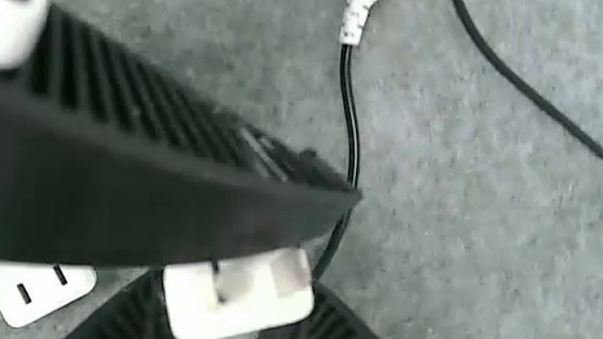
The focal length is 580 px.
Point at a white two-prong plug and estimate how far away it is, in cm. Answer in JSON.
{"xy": [228, 294], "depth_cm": 10.7}
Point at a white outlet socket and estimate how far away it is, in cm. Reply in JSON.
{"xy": [32, 291], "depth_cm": 18.4}
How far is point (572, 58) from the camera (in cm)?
26.8
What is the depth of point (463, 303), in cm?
25.5
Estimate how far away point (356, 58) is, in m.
0.24
